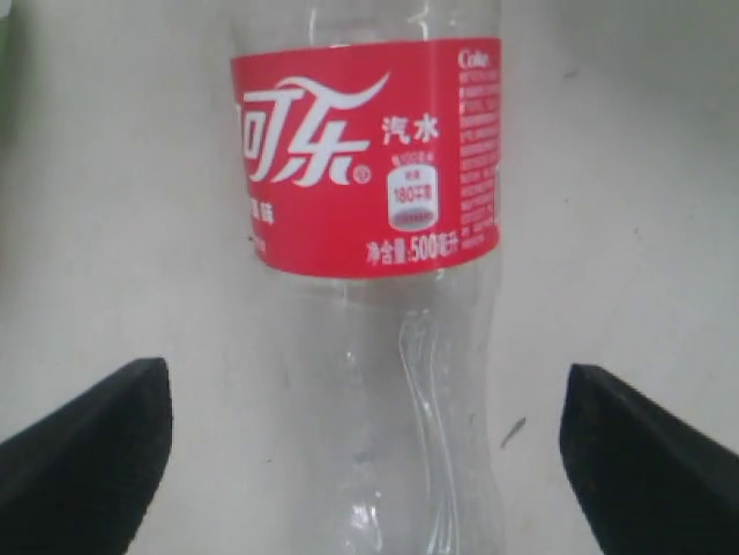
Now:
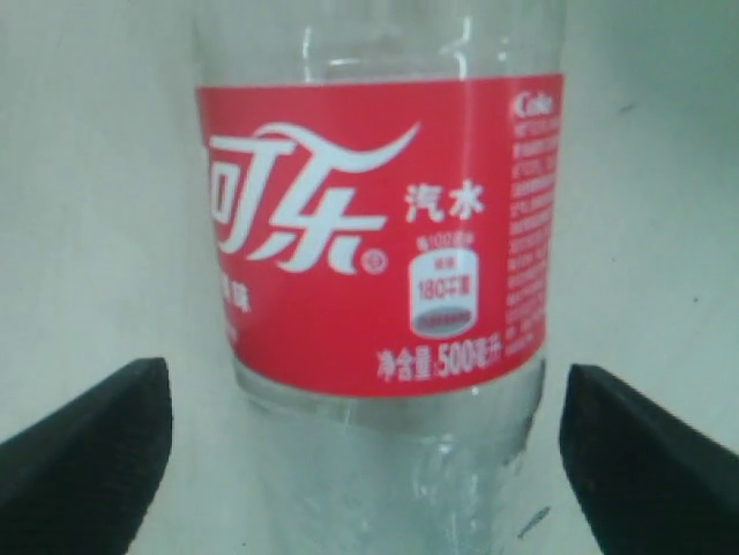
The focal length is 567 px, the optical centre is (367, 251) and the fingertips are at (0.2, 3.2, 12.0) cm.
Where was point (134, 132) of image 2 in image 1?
[178, 101]
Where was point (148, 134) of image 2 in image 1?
[190, 103]
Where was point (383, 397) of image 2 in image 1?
[372, 278]
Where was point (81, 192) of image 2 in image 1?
[135, 155]
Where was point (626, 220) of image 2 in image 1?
[574, 169]
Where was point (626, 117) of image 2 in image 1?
[569, 82]
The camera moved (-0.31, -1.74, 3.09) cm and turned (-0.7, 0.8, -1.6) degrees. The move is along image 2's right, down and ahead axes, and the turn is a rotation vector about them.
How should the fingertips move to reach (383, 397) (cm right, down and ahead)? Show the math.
In image 1: (372, 278)
Lens distortion: small
With the camera's turn undone = (372, 278) rotated by (0.7, -0.8, 1.6) degrees = (363, 271)
Shift in y = 271 - 397 = -126 px
Pixels from centre = 271 - 251 = 20 px
Depth = (focal length × move down - pixels from centre × move ahead) / shift = (567 × (-1.74) - 20 × 3.09) / (-126) = (-986.58 - 61.8) / (-126) = -1048.38 / (-126) = 8.3 cm
Right of the camera = (x - centre x) × depth / focal length = (383 - 367) × 8.3 / 567 = 0.2 cm
Down from the camera = (y - centre y) × depth / focal length = (397 - 251) × 8.3 / 567 = 2.1 cm
From the fingertips = (right, down, depth) - fingertips = (0.2, 2.1, 8.3) - (0.2, 3.2, 12.0) = (0.0, -1.1, -3.7) cm
Between the fingers? no
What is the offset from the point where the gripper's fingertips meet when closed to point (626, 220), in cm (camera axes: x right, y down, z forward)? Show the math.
In image 1: (574, 169)
Lens distortion: small
With the camera's turn undone = (574, 169) rotated by (0.7, -0.8, 1.6) degrees = (568, 168)
Shift in x = 568 - 626 = -58 px
Pixels from centre = 568 - 367 = 201 px
Depth = (focal length × move right - pixels from centre × move ahead) / shift = (567 × (-0.31) - 201 × 3.09) / (-58) = (-175.77 - 621.09) / (-58) = -796.86 / (-58) = 13.7 cm
Right of the camera = (x - centre x) × depth / focal length = (626 - 367) × 13.7 / 567 = 6.3 cm
Down from the camera = (y - centre y) × depth / focal length = (220 - 251) × 13.7 / 567 = -0.7 cm
From the fingertips = (right, down, depth) - fingertips = (6.3, -0.7, 13.7) - (0.2, 3.2, 12.0) = (6.1, -3.9, 1.7) cm
Between the fingers? no
